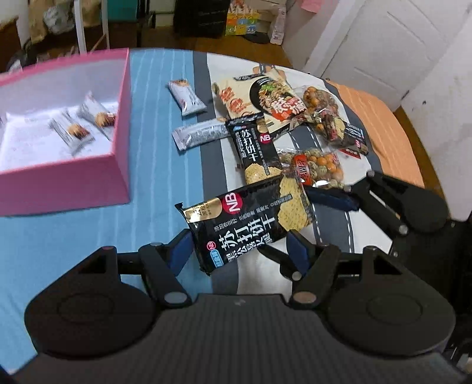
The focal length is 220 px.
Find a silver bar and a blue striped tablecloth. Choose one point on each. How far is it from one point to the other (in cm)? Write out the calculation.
Silver bar: pixel (200, 135), depth ≈ 31.6 cm
Blue striped tablecloth: pixel (153, 183), depth ≈ 28.7 cm
Offset in the image plane ≈ 9.2 cm
Depth offset = 31.6 − 28.7 = 2.9 cm
Distance = √(offset in the image plane² + depth offset²) = √(9.2² + 2.9²) = 9.6 cm
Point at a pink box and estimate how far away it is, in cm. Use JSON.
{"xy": [73, 177], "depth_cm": 17.8}
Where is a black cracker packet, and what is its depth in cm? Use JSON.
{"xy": [244, 224], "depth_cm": 17.3}
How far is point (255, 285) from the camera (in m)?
0.250
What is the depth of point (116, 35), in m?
1.053
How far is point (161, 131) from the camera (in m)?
0.332
